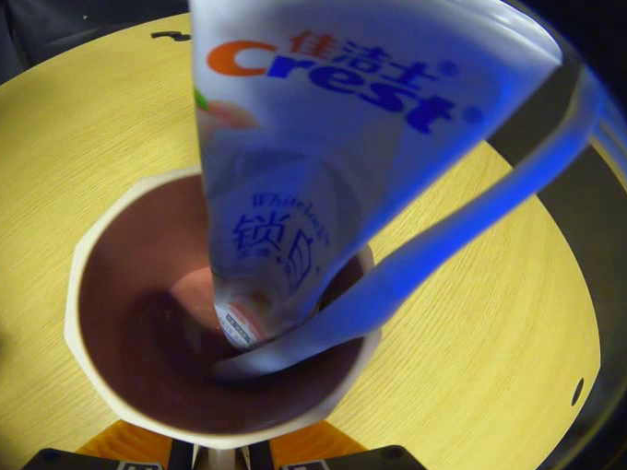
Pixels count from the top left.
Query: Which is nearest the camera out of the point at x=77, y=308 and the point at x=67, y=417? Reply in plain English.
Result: Measured from the camera, the closer of the point at x=77, y=308 and the point at x=67, y=417 is the point at x=77, y=308.
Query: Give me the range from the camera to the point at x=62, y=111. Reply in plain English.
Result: The point at x=62, y=111 has a depth from the camera of 20cm.
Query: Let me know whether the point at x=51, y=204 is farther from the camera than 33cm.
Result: No.
